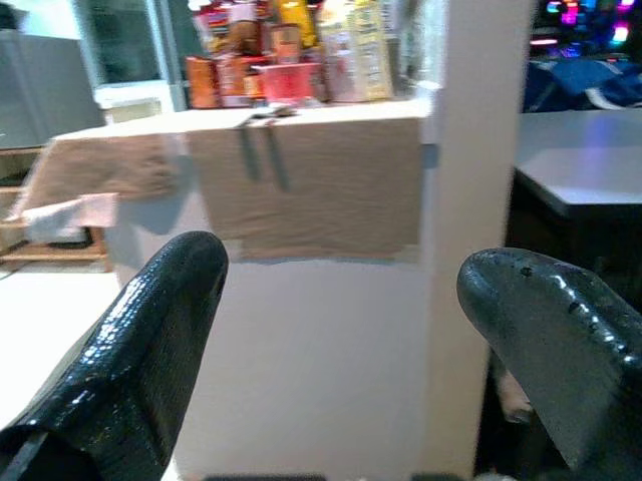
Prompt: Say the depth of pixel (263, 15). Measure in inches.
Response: 36.2 inches.

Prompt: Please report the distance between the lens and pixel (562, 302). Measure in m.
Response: 0.071 metres.

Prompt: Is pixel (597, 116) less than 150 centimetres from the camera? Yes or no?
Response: Yes.

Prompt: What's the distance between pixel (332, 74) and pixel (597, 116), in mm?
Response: 586 millimetres.

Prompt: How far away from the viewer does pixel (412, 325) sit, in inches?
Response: 26.5 inches.

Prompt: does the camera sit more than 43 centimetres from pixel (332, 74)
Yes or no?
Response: Yes.

